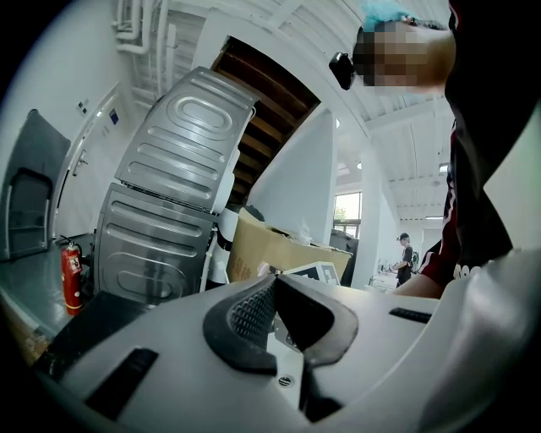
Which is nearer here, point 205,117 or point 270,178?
point 205,117

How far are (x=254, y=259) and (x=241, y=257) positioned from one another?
12.3 cm

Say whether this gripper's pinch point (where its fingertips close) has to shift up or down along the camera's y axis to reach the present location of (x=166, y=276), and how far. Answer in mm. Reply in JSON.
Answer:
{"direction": "down", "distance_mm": 212}

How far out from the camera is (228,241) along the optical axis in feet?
3.875

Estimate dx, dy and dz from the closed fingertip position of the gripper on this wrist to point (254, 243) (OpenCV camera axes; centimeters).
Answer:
(-8.5, 7.6, 46.0)

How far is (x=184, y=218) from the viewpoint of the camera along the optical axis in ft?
1.591

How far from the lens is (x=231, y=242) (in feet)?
3.887

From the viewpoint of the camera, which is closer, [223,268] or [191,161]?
[191,161]

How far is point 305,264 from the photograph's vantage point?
50.0 centimetres

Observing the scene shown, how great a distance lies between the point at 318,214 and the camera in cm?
105.7

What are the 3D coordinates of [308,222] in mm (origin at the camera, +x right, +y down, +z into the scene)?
(327, 73, 1122)

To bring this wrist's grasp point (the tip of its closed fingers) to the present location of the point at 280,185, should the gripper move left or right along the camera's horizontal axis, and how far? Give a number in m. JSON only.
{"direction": "right", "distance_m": 0.106}

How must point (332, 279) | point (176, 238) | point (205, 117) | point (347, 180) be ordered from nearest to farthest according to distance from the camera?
point (332, 279) → point (176, 238) → point (205, 117) → point (347, 180)

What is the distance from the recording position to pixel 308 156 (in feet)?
4.488

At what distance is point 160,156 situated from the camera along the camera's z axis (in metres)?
0.413

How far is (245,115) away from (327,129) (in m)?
1.023

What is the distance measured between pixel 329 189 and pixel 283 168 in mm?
893

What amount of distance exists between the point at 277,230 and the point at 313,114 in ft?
5.239

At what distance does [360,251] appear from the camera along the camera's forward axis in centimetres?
137.3

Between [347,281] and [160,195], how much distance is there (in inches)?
78.04

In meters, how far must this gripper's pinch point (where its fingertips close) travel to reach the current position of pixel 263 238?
0.430

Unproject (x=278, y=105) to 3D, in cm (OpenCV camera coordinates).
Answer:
(8.3, -134.8, 128.4)

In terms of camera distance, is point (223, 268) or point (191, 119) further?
point (223, 268)

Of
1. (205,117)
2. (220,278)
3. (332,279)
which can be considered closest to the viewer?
(332,279)

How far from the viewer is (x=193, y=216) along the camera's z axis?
0.506 m

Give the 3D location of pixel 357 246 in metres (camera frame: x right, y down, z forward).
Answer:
(1.178, 0.439, 1.545)

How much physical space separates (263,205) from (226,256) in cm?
97.8
